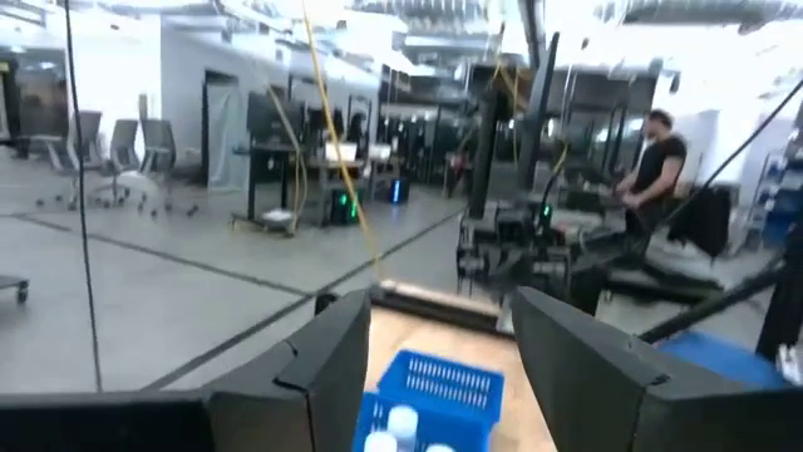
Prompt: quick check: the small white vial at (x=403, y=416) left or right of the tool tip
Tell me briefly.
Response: Left, no doubt.

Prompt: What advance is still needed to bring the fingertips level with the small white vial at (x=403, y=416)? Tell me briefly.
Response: About 24.8 centimeters.

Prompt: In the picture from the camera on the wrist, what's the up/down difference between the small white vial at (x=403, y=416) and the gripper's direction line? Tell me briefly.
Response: Jog 28.4 centimeters down.

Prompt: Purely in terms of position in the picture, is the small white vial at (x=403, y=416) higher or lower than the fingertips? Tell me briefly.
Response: The small white vial at (x=403, y=416) is lower in the picture.

